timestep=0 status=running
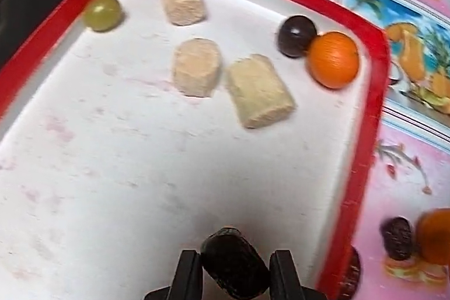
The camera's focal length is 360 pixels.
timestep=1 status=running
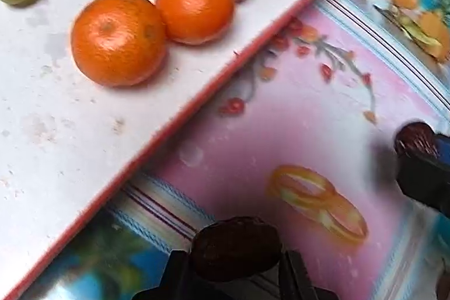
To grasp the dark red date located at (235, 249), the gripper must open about 2.2 centimeters.
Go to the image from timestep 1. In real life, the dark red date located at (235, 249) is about 3.1 centimeters long.
